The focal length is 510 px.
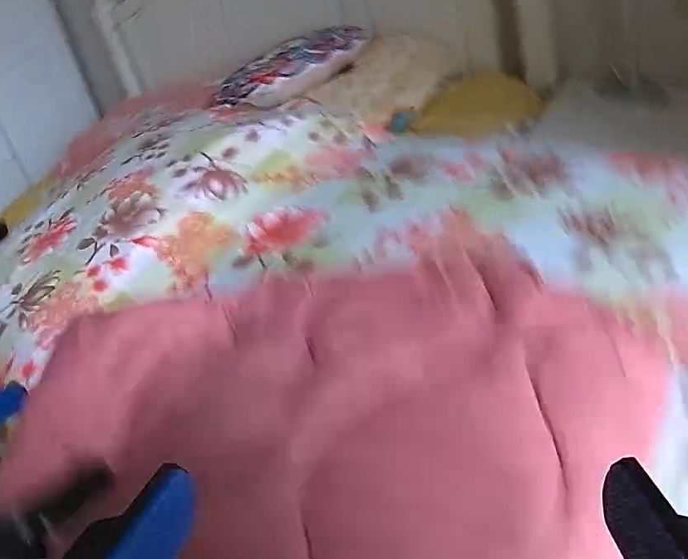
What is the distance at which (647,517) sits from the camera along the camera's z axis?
0.075 meters

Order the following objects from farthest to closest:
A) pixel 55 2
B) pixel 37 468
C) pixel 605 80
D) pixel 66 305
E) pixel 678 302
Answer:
pixel 55 2 > pixel 605 80 > pixel 66 305 > pixel 678 302 > pixel 37 468

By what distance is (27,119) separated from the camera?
5.987 ft

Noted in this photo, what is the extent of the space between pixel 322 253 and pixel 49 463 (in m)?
0.279

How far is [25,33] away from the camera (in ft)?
5.551

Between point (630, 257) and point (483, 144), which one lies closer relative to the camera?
point (630, 257)

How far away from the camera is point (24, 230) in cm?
57.4

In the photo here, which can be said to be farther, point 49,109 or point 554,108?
point 49,109

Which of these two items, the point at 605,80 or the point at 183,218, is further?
the point at 605,80

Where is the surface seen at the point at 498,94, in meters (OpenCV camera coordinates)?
(0.313, -0.394, 0.988)

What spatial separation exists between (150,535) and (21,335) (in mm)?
423

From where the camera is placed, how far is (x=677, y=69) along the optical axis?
846mm

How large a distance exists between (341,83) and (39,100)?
1605mm

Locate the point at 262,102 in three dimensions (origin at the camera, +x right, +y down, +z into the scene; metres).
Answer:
(-0.168, -0.354, 0.974)

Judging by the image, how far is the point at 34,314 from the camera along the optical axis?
42.9cm

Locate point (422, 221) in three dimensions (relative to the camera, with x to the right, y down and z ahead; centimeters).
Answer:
(6.4, -4.9, 41.9)

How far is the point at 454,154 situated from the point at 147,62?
1.570 m

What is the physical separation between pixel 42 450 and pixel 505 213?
1.176 feet

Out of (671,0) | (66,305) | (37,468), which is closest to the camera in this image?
(37,468)

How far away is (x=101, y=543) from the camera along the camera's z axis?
7.5 centimetres

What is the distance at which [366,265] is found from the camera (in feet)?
1.287

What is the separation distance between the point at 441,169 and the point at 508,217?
10.9 cm

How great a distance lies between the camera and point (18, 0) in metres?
1.617
